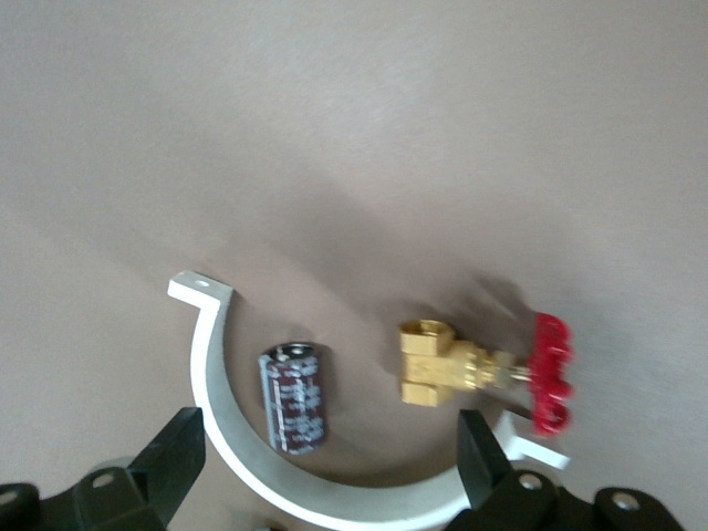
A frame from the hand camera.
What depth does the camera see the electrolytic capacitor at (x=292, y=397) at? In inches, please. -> Roughly 7.9 inches
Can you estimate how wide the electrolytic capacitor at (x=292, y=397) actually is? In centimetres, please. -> Roughly 2.8 centimetres
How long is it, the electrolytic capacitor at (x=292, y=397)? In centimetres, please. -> Roughly 5.2 centimetres
